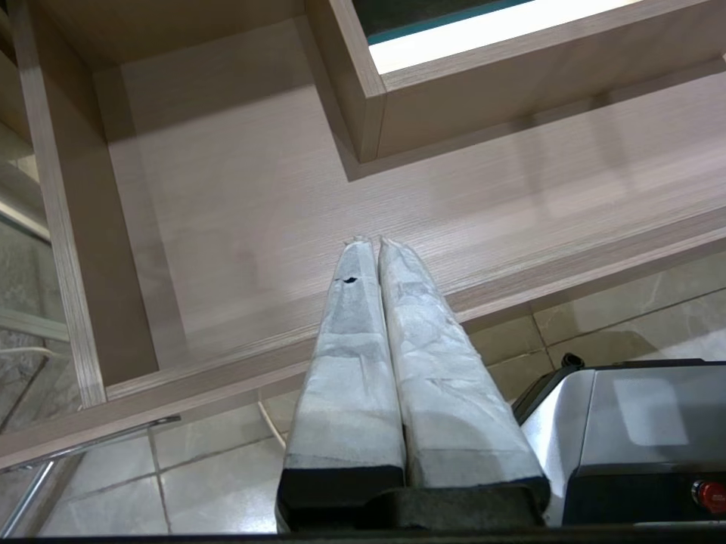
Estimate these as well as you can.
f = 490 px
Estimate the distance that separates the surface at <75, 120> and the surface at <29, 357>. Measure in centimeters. Around 35.5 centimeters.
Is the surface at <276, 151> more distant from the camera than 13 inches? yes
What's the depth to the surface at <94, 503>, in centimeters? 58.3 centimeters.
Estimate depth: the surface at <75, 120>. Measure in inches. Estimated at 16.6 inches.
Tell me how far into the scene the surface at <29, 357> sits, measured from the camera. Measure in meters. That's 0.607 meters.
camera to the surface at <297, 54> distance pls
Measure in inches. Close to 19.9 inches.
